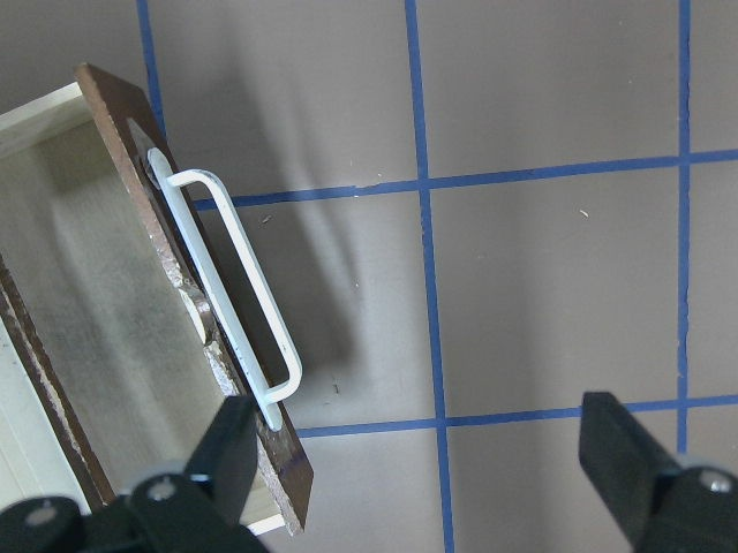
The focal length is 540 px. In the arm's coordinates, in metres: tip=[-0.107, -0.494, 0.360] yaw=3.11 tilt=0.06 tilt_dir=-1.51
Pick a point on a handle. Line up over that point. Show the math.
Handle: pixel (268, 396)
Spot straight below the gripper: (401, 259)
Offset right in the image ~ -0.094 m
Offset up in the image ~ -0.073 m
Image right, in the arm's axes = (cos(yaw), sin(yaw)) = (cos(3.11), sin(3.11)) = (-1.000, 0.032)
Image up, in the arm's axes = (-sin(yaw), cos(yaw)) = (-0.032, -1.000)
Move = offset right * image right + offset up * image up = -0.094 * (-1.000, 0.032) + (-0.073) * (-0.032, -1.000) = (0.096, 0.070) m
New position = tip + move = (-0.107, -0.494) + (0.096, 0.070) = (-0.011, -0.424) m
Length of the move = sqrt(0.096**2 + 0.070**2) = 0.119 m
Lined up to begin with (within 0.02 m)? 0.119 >= 0.02, so no
